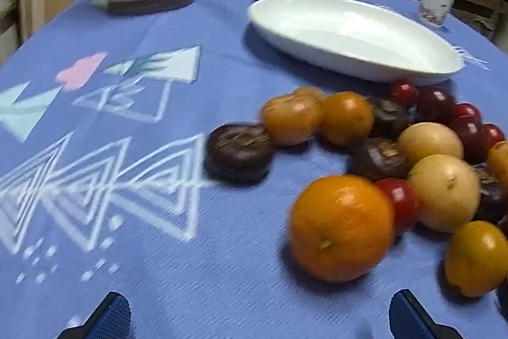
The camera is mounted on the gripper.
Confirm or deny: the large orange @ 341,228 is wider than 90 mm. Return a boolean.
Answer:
False
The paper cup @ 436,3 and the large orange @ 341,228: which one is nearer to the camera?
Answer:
The large orange.
